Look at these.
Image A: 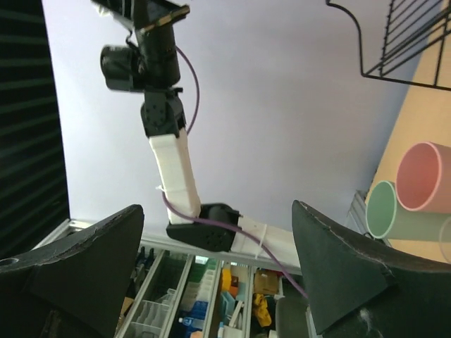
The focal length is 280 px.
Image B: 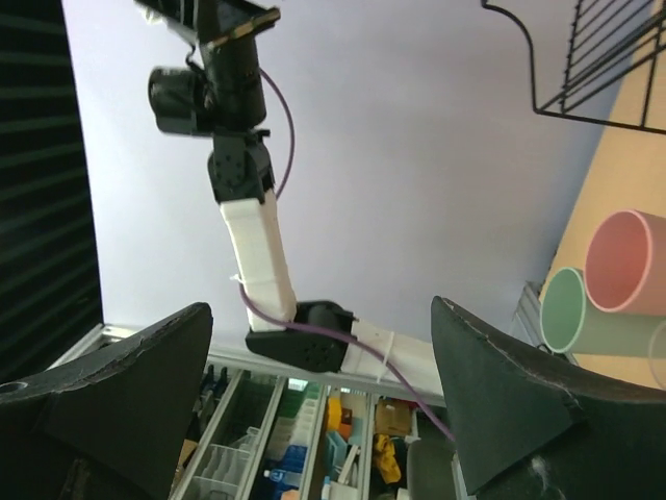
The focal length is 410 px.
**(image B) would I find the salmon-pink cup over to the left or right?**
Right.

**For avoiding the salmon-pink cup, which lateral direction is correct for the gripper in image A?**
Left.

